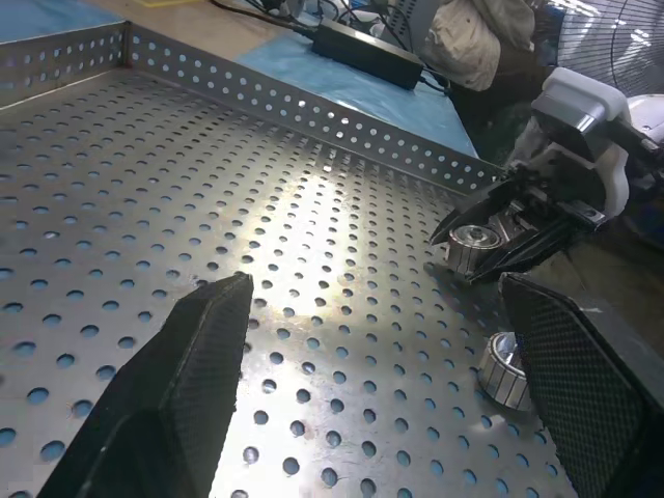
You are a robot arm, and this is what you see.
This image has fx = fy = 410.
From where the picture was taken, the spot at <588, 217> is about 25.7 cm away.
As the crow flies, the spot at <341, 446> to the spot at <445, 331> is 10.3 cm.
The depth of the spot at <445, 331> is 23.4 cm.
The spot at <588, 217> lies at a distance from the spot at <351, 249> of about 15.2 cm.
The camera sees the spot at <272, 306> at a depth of 20.9 cm.
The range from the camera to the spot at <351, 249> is 27.3 cm.
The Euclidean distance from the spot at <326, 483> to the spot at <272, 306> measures 8.9 cm.
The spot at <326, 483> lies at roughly 14.4 cm from the camera.
